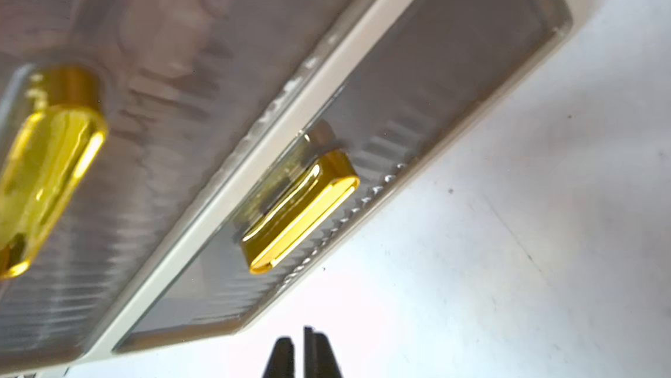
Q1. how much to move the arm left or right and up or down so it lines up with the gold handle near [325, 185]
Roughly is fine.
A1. 5 millimeters right, 20 millimeters up.

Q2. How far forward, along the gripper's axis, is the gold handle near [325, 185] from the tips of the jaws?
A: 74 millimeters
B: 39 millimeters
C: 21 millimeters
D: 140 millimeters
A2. B: 39 millimeters

